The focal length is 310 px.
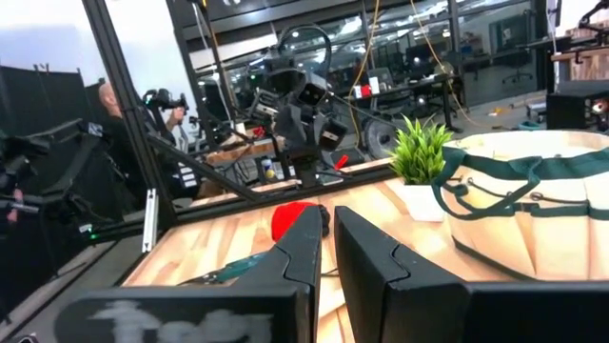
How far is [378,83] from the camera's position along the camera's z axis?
3799mm

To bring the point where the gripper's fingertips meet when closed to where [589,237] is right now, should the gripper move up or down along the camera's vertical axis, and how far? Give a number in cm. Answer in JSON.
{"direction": "down", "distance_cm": 4.3}

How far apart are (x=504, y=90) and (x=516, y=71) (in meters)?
0.305

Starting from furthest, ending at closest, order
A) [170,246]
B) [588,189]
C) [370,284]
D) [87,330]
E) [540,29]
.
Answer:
[540,29]
[170,246]
[588,189]
[370,284]
[87,330]

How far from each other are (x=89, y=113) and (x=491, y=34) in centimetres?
519.8

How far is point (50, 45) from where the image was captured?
2.804 meters

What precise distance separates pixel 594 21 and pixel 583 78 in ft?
1.751

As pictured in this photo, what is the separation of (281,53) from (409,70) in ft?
13.743

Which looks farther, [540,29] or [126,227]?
[540,29]

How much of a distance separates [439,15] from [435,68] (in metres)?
0.718

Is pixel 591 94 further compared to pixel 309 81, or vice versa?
pixel 591 94

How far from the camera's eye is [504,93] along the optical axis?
463.8cm

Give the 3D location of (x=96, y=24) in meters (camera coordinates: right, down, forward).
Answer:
(-0.433, -0.303, 0.642)

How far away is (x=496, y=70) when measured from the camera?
14.895ft

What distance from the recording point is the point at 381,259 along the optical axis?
2.70 inches

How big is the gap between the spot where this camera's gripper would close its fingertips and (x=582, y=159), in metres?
0.279

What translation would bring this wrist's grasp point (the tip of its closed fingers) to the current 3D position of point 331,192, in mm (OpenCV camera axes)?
(59, 40, 639)

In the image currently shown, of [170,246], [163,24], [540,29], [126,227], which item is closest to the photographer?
[170,246]

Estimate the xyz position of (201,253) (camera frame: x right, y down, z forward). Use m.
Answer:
(-0.193, 0.161, 0.585)

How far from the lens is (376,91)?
3.711m

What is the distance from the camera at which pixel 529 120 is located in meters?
3.685

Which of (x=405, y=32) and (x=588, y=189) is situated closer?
(x=588, y=189)

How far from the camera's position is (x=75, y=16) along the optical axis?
3001 millimetres

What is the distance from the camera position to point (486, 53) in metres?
4.466

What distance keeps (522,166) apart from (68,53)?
148.88 inches

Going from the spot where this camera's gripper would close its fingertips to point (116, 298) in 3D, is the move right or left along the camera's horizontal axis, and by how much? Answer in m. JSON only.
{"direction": "left", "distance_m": 0.030}

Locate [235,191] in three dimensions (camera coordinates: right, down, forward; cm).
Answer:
(-16.2, 5.6, 74.5)
